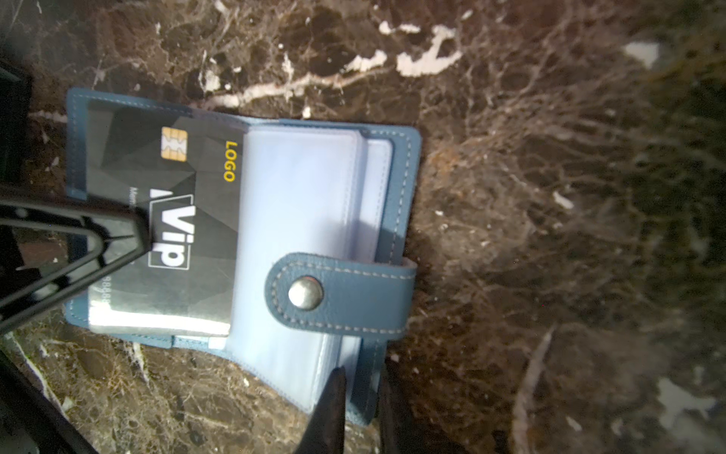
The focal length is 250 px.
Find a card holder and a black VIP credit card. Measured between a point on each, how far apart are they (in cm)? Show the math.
Card holder: pixel (366, 278), depth ≈ 7.6 cm
Black VIP credit card: pixel (162, 159), depth ≈ 10.0 cm
Offset in the image plane ≈ 9.0 cm
Depth offset = 10.0 - 7.6 = 2.4 cm
Straight-line distance = sqrt(offset in the image plane^2 + depth offset^2) = sqrt(9.0^2 + 2.4^2) = 9.3 cm
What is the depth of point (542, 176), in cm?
7.7
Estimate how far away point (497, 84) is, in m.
0.08
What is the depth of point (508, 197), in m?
0.08
